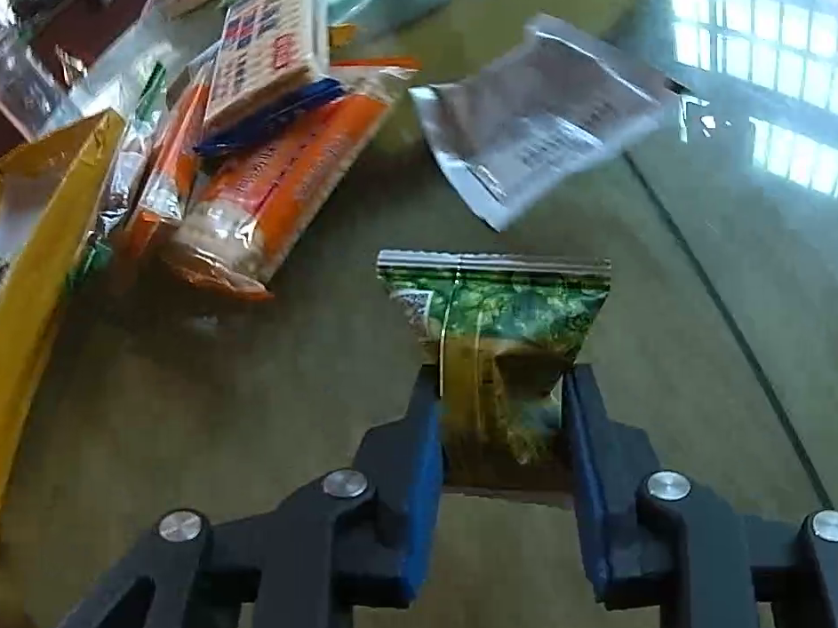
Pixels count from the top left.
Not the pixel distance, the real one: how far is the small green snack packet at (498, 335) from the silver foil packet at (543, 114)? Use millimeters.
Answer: 101
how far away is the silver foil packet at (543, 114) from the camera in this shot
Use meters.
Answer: 0.185
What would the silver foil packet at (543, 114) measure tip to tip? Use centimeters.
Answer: 7.7
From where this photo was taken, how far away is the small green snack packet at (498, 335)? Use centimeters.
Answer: 10.8
